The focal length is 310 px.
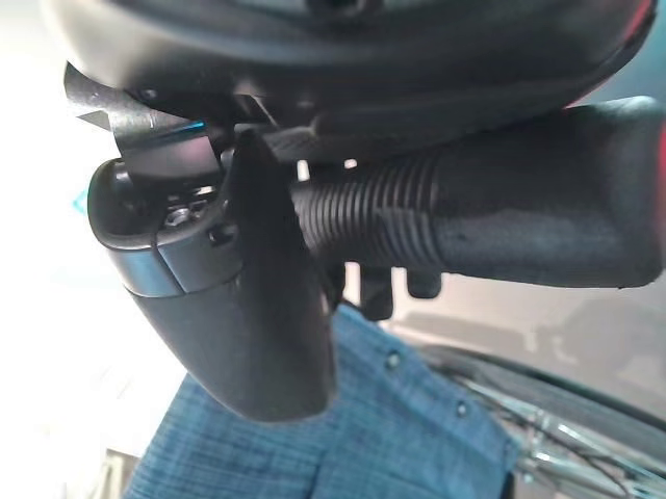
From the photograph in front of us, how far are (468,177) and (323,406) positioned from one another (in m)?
0.076

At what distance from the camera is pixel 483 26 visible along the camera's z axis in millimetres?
41

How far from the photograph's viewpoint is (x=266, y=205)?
0.210 ft

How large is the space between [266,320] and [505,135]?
60 millimetres

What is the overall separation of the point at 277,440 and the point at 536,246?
156 mm

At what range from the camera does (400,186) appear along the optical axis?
0.068 m

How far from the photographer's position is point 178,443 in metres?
0.135

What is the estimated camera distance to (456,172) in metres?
0.062

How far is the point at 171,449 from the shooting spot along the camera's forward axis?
13.4cm

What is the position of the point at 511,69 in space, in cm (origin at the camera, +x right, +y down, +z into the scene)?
(2.6, -2.8, 4.6)

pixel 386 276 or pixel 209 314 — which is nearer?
pixel 209 314

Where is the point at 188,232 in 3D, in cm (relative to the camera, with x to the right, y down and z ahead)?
(-2.5, -0.5, 5.4)

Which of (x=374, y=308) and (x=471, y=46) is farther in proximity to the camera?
(x=374, y=308)

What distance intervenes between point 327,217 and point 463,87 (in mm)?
41

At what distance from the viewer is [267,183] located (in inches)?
2.56

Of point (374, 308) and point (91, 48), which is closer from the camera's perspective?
point (91, 48)

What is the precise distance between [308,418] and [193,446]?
7.6 centimetres

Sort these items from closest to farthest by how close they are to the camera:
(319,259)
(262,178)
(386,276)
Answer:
(262,178) < (319,259) < (386,276)

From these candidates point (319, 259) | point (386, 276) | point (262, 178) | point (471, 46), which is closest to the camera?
point (471, 46)

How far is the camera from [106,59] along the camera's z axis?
4.6 centimetres

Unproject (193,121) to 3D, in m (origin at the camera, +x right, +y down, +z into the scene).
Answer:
(-0.025, -0.024, 0.056)

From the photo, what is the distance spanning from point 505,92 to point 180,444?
0.165m

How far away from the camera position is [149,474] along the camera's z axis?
0.474 feet
